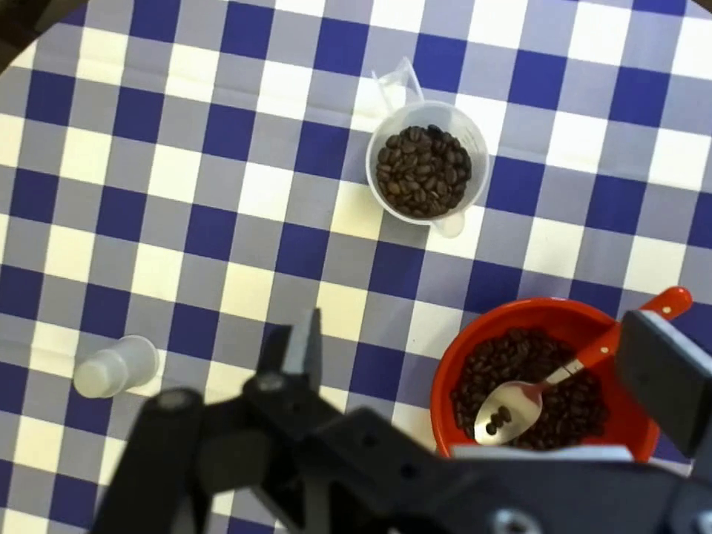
Input: How much extra depth does the spot at pixel (446, 395) have over the spot at pixel (498, 510)? I need it in inches. Round it. Write numbers in words.
Output: Fourteen inches.
Input: How much extra depth does the spot at pixel (259, 81) have over the spot at pixel (363, 492)? I need it in inches. Round it. Write numbers in words.
Output: Fifteen inches.
Input: How much extra depth does the spot at pixel (41, 93) have over the spot at pixel (401, 214)? I need it in inches. Round it. Write numbers in words.
Output: Three inches.
Input: Give the depth of the spot at pixel (367, 268) relative to the camera. I need it in inches. Round it. Write numbers in words.
Output: Eighteen inches.
Input: Find the distance between the spot at pixel (367, 268) and the spot at pixel (498, 510). I need it in inches. Round it. Write numbers in words.
Output: Fifteen inches.
Input: Checking: how far is the spot at pixel (363, 492) from the spot at pixel (259, 81)? I need it in inches. Round it. Write numbers in words.
Output: Seventeen inches.
